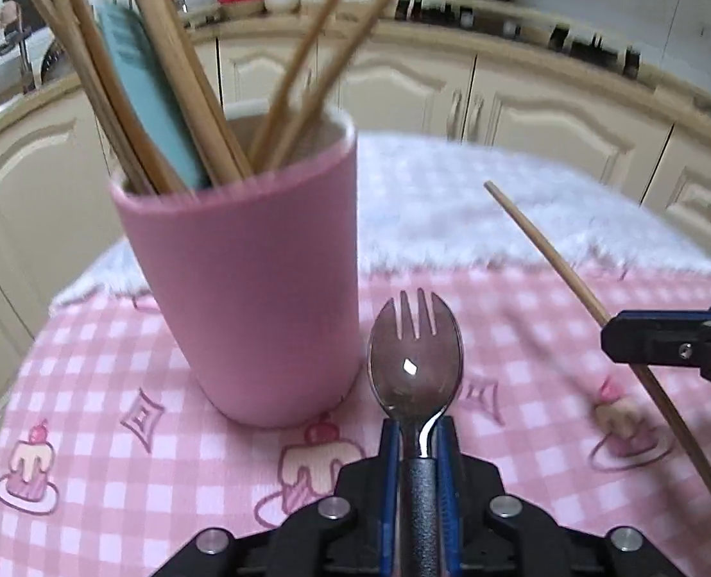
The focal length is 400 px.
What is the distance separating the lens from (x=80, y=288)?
22.7cm

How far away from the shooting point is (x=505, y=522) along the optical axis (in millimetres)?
66

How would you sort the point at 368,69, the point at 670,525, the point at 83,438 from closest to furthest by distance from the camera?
the point at 670,525
the point at 83,438
the point at 368,69

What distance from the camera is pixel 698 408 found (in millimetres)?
153

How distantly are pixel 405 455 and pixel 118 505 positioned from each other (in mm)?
127

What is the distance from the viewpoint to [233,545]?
2.58 inches

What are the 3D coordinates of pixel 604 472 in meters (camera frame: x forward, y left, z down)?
(0.136, -0.109, 0.081)

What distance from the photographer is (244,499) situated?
0.136m

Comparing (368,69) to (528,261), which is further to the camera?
(368,69)

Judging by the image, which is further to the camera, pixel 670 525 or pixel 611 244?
pixel 611 244

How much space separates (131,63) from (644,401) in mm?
282

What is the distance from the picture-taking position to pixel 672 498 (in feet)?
0.390

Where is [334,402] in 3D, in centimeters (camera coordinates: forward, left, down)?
(16.6, 1.0, 4.9)

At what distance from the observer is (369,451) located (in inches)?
6.00

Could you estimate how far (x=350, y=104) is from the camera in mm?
911

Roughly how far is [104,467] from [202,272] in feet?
0.391

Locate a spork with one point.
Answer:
(414, 365)

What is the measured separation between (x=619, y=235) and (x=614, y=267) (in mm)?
46
